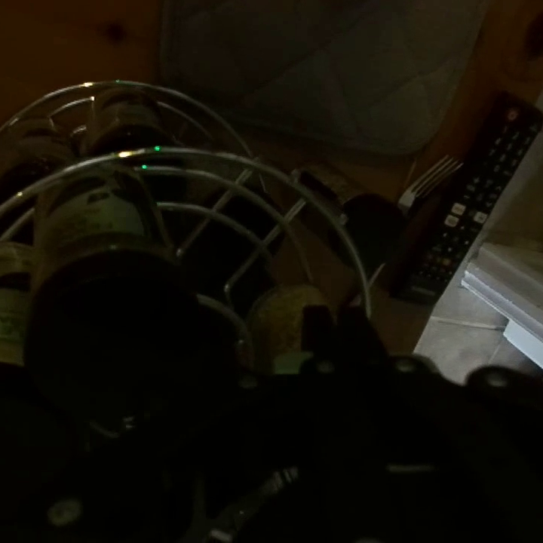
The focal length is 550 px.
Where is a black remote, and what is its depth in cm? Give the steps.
Location: (510, 129)
Edge pixels: (412, 300), (525, 102)
Span in pixels = √((525 - 412)² + (300 - 102)²) = 228 px
Real span ≈ 16.7 cm
Depth = focal length × real span / span in pixels = 550 × 16.7 / 228 = 40.3 cm
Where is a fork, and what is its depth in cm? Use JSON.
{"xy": [443, 168], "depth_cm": 40.8}
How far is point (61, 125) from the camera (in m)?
0.323
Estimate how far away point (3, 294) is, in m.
0.170
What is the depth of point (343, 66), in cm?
35.4
